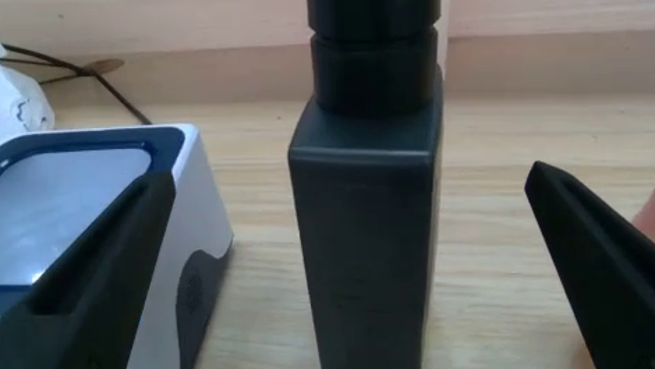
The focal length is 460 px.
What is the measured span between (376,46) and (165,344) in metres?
0.119

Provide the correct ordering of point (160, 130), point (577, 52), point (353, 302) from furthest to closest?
1. point (577, 52)
2. point (160, 130)
3. point (353, 302)

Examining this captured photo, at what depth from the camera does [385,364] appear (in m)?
0.145

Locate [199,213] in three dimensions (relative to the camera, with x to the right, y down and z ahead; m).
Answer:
(-0.053, 0.012, 0.187)

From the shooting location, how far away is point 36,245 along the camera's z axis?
14.8 cm

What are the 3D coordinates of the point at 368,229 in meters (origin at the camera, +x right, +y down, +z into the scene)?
(0.010, 0.011, 0.110)

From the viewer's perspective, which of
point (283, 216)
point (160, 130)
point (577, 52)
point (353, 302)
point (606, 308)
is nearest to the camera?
point (606, 308)

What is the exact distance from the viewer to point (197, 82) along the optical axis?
414mm

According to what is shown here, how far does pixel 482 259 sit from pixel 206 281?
0.124 meters

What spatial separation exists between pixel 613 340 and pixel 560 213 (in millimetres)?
31

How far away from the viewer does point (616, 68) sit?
34.4 centimetres

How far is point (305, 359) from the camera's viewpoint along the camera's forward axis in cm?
17.5

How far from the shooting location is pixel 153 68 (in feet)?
1.489

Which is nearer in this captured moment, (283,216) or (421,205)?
(421,205)

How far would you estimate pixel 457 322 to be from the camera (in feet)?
0.603

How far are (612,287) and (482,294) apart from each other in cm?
11.3

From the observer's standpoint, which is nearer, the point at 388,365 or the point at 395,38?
the point at 395,38

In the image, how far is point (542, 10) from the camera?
1.323ft

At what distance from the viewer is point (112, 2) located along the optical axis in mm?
468

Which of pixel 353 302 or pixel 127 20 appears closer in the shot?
pixel 353 302

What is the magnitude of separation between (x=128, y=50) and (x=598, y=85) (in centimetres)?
45.3

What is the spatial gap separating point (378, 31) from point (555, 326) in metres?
0.144

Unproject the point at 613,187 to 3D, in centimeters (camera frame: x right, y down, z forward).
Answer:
(15.0, 0.2, 24.0)
